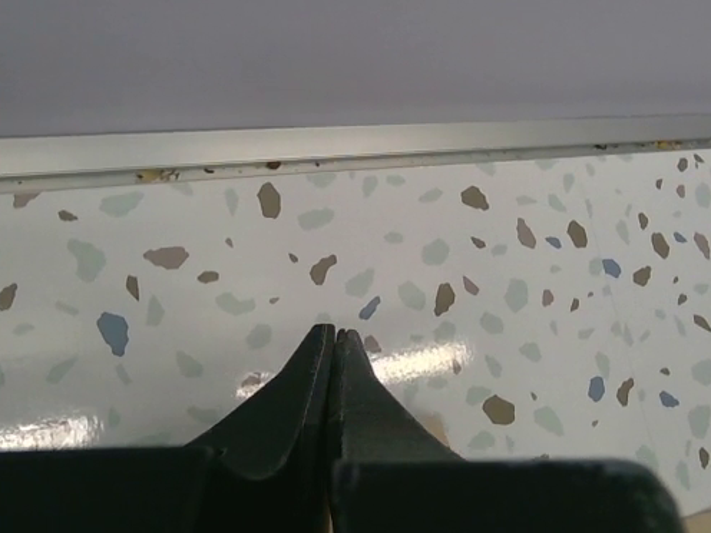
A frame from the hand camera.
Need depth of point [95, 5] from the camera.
215 millimeters
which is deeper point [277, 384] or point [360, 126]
Point [360, 126]
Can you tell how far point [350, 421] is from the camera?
84 millimeters
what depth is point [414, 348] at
312 millimeters
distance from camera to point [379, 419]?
86 millimeters
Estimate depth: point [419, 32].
264 millimeters
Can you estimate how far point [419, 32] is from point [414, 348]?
166 millimeters
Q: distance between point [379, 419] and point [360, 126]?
268 millimeters
